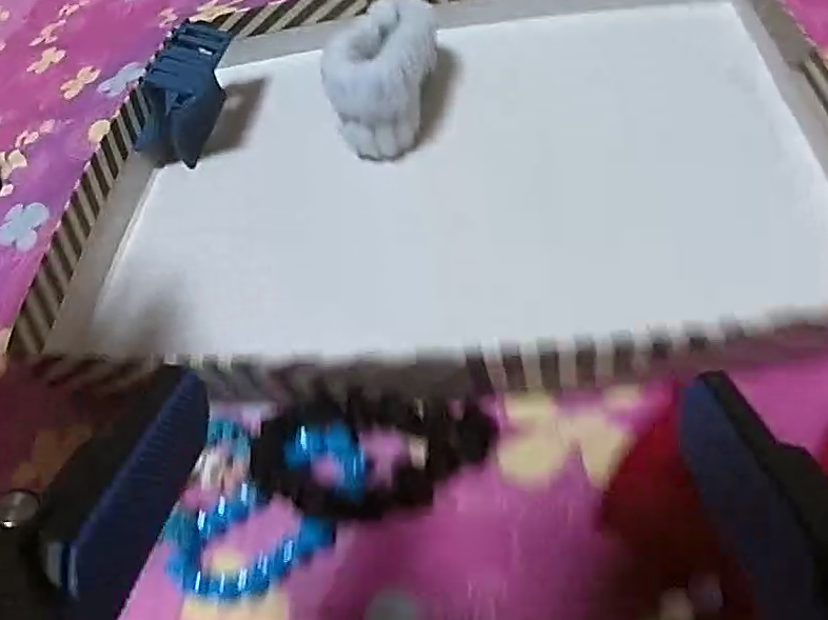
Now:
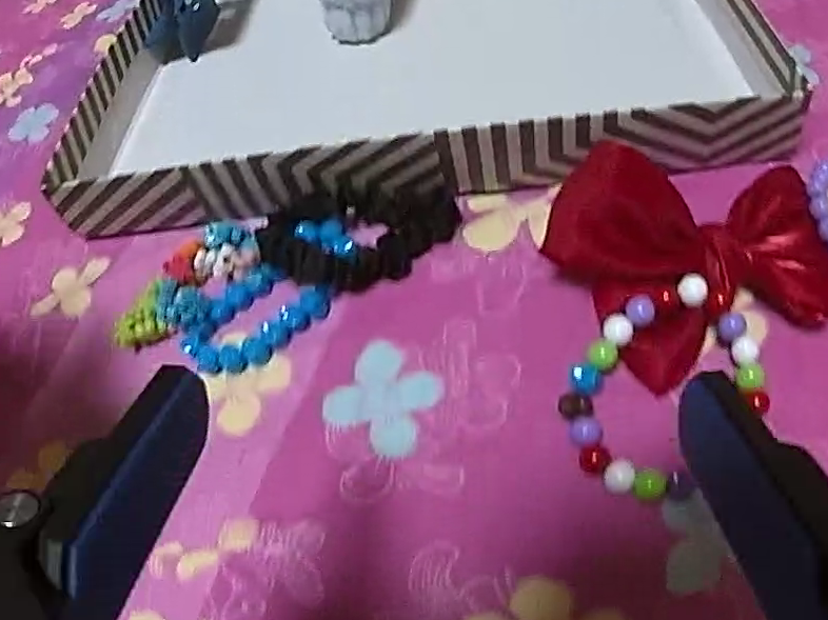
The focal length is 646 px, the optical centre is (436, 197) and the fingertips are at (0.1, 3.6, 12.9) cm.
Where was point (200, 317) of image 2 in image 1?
[186, 530]
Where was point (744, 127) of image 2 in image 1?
out of view
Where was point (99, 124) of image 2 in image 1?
[79, 257]
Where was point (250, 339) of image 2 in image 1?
[243, 567]
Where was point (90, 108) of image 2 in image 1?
[68, 239]
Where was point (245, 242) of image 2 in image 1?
[238, 448]
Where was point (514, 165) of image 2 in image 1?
[566, 379]
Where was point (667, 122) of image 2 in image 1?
[765, 343]
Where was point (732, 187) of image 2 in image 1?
out of view
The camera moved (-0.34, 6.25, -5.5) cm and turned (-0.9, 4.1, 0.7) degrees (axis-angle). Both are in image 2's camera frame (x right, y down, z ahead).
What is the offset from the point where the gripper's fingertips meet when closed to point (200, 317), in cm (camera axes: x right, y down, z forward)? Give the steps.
In image 1: (186, 530)
Lens distortion: too large to triangulate
Depth by eye ≈ 22.5 cm
Right of the camera ≈ -8.7 cm
Down from the camera ≈ 4.4 cm
Offset = (right, down, depth) − fingertips = (-8.7, 4.4, 22.5) − (0.1, 3.6, 12.9) = (-8.8, 0.8, 9.6) cm
If I closed now, would that point be between the fingertips? no
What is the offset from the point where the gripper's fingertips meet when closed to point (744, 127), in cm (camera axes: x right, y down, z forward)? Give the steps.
In image 1: out of view, so can't triangulate
Depth by eye ≈ 22.7 cm
Right of the camera ≈ 11.8 cm
Down from the camera ≈ -2.7 cm
Offset = (right, down, depth) − fingertips = (11.8, -2.7, 22.7) − (0.1, 3.6, 12.9) = (11.7, -6.3, 9.8) cm
If I closed now, would that point be between the fingertips? no
